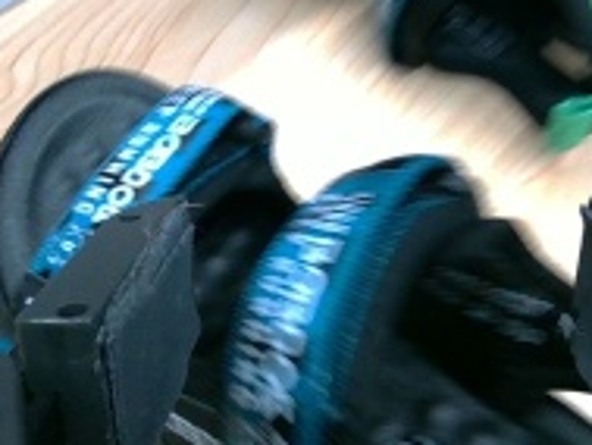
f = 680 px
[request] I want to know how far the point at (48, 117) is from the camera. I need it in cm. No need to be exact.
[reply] 18 cm
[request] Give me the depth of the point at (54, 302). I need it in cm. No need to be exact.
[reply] 8 cm
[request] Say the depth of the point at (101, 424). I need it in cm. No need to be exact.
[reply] 8 cm
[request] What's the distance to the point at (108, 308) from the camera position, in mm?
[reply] 77 mm
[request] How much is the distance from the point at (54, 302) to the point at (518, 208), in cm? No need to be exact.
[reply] 17 cm
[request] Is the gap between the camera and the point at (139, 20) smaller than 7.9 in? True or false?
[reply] false
